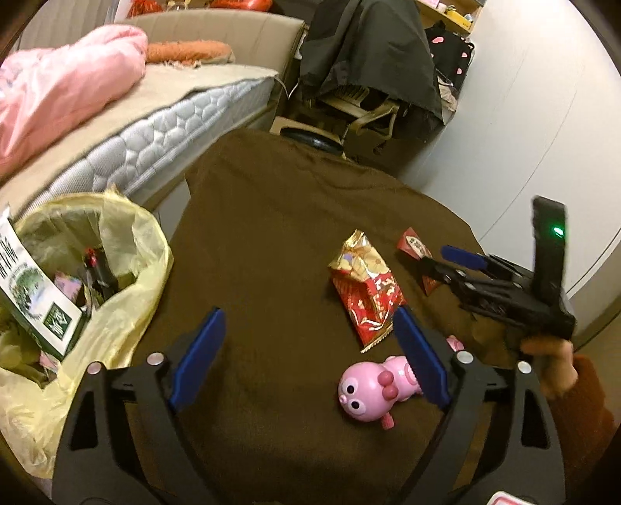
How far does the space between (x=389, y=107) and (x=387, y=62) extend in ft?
0.735

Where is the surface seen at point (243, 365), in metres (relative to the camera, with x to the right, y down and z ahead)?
(-0.037, 0.068, 0.122)

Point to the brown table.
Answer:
[272,218]

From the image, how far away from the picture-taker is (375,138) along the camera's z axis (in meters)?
1.147

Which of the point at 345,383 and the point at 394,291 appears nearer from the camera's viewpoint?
the point at 345,383

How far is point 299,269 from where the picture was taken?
0.186m

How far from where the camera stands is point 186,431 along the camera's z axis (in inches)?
3.29

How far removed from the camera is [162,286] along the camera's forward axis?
0.122m

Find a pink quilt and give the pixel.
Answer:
(58, 89)

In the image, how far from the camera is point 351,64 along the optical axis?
722 mm

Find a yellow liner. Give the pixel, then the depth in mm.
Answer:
(117, 272), 152 mm

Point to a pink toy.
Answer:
(373, 385)

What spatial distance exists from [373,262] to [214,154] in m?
0.214

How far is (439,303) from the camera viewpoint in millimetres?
234

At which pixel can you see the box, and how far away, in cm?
(415, 245), 24.2 cm

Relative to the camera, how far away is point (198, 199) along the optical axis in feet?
0.633

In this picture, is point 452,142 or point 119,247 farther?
point 452,142

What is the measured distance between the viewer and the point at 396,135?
1.013 metres

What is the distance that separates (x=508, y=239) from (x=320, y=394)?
2.583 ft

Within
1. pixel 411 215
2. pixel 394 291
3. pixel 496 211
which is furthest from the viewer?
pixel 496 211

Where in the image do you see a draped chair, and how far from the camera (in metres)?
[373, 66], 0.688 metres

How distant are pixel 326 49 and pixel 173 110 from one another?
0.756m

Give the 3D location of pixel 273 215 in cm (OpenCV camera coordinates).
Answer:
(-3.2, -3.0, 21.5)
